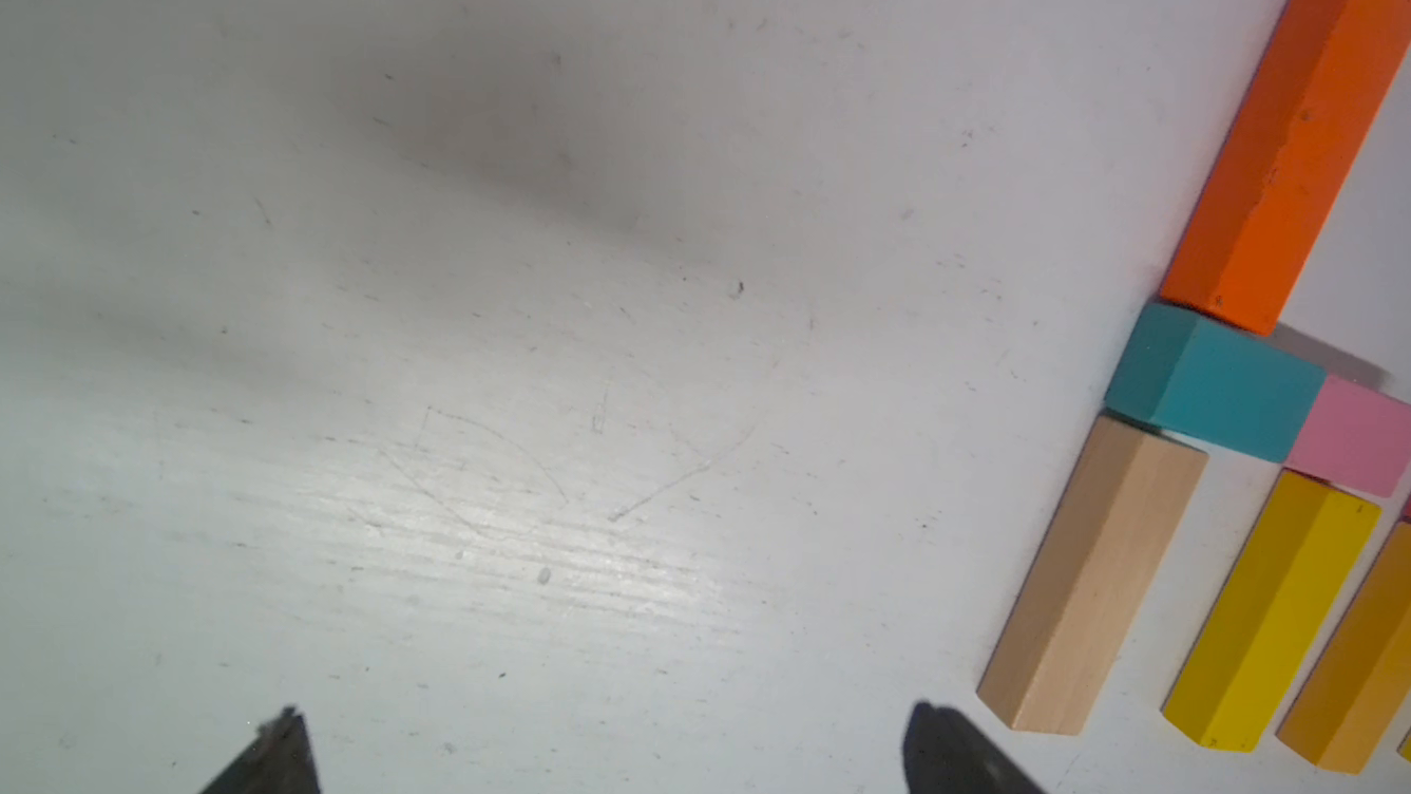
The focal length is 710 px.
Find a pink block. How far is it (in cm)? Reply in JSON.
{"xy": [1362, 430], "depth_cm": 21.5}
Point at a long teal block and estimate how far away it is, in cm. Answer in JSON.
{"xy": [1200, 382], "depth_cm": 18.7}
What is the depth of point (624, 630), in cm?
17.4
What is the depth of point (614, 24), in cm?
13.8
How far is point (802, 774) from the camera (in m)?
0.20
